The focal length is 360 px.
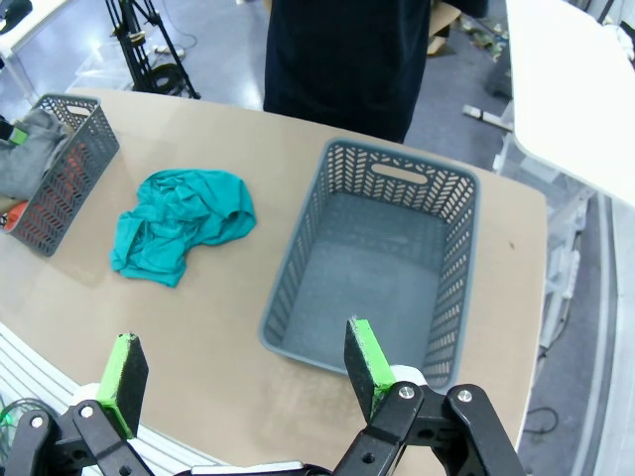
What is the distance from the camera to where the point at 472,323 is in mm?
489

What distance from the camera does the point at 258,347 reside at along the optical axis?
0.486 metres

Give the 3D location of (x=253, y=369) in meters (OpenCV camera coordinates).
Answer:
(-0.089, 0.171, 0.473)

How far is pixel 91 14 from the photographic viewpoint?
2.516 metres

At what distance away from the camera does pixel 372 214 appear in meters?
0.563

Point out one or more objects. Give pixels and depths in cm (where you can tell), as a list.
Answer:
- tan table (229, 367): 47.3 cm
- person (341, 59): 58.7 cm
- crumpled teal T-shirt (179, 223): 53.7 cm
- empty grey basket (297, 297)

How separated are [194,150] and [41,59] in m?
3.159

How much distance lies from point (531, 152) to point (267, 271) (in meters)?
0.576

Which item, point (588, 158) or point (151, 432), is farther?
point (588, 158)

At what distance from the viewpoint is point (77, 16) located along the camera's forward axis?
251.9 centimetres

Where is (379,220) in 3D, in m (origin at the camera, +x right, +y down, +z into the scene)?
(0.096, -0.040, 0.558)

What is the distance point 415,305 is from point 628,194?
621 mm

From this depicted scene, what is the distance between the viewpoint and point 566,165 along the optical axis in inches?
24.67

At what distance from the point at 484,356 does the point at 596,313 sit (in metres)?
1.380

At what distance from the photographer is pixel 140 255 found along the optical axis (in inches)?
20.39

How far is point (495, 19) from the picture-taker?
7.625 ft

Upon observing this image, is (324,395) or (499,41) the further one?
(499,41)

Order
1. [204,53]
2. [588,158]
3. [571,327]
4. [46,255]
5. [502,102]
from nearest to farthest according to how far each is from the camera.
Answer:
[46,255], [588,158], [571,327], [502,102], [204,53]
